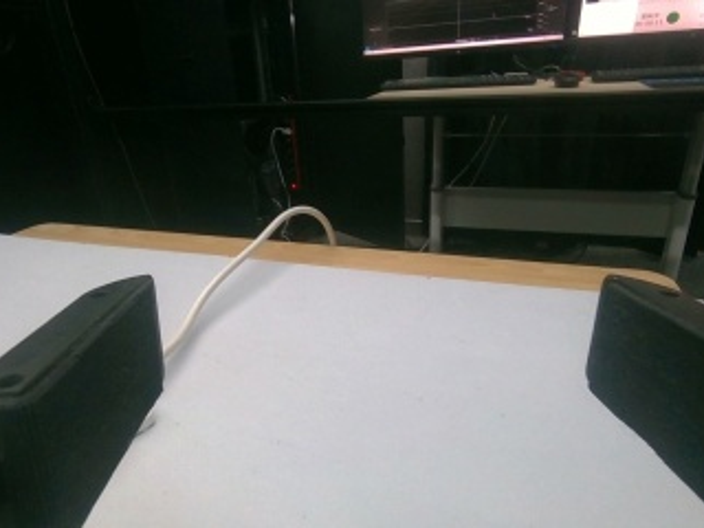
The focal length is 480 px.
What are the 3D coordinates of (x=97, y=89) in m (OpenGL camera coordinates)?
(-0.806, 0.555, -1.461)

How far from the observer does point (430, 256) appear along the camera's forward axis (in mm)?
503

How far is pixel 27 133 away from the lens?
1371 millimetres

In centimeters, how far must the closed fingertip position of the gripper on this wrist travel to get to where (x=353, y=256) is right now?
39.4

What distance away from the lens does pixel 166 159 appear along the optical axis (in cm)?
165.4

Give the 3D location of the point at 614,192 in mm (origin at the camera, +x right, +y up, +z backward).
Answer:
(885, 242, -1664)

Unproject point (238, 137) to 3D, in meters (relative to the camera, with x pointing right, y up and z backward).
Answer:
(-0.403, 0.449, -1.673)

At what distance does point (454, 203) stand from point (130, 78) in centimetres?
119.2

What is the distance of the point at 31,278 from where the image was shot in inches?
17.93

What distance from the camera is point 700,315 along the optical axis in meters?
0.08

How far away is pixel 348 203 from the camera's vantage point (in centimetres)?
229.7

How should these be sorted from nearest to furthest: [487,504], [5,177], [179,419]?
[487,504] < [179,419] < [5,177]

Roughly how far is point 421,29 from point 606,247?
3.632 ft

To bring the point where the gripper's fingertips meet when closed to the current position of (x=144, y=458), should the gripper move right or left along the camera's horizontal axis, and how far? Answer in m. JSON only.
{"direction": "left", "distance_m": 0.107}

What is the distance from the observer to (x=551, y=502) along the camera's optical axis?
210 millimetres

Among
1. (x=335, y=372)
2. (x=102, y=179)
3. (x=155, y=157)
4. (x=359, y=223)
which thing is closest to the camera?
(x=335, y=372)

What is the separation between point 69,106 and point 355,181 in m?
1.22

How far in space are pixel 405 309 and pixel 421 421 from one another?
0.407 feet

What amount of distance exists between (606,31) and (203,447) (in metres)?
1.65

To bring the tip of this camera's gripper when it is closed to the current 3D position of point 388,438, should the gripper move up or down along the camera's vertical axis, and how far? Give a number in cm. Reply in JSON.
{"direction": "down", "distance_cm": 8.4}

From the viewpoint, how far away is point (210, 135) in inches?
65.22

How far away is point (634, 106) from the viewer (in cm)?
96.3

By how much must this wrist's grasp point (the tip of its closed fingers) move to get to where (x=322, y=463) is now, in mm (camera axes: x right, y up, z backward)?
(-17, -91, -120)

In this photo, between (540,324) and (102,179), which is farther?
(102,179)

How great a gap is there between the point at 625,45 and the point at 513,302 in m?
1.62

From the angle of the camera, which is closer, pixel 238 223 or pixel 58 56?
pixel 58 56

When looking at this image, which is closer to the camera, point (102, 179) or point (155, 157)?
point (102, 179)
